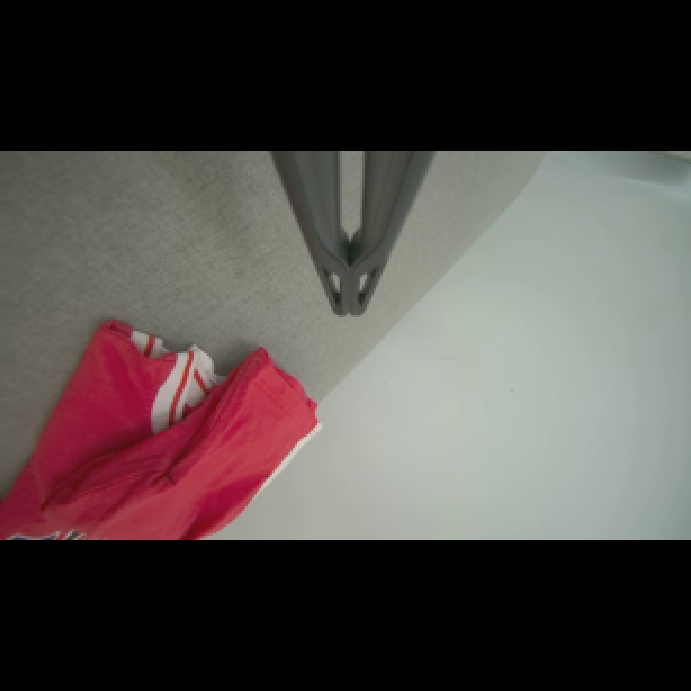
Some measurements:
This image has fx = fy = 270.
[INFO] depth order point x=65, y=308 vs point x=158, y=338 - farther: point x=158, y=338
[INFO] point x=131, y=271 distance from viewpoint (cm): 13.2
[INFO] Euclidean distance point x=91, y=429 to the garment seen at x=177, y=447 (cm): 4.6
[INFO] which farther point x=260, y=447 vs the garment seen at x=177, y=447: point x=260, y=447
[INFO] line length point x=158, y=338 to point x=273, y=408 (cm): 9.4
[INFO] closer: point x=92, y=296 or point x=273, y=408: point x=92, y=296
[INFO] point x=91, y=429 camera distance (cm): 14.1
